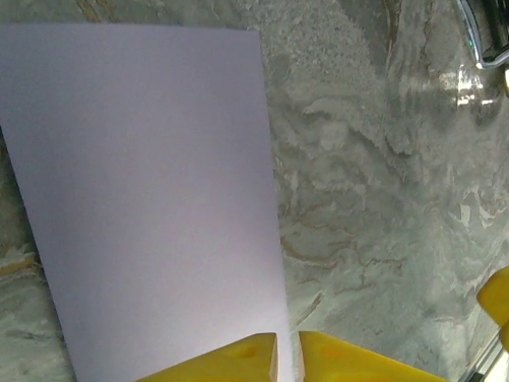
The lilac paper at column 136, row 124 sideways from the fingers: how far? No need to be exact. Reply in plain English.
Relative to the jaws, the side-to-side position of the lilac paper is 5 cm left.

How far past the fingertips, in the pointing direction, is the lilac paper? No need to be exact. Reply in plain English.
Along the gripper's pointing direction, the lilac paper lies ahead of the fingertips by 6 cm.

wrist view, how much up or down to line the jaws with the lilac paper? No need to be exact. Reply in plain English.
In the gripper frame, the vertical correction needed to align with the lilac paper is 4 cm up.

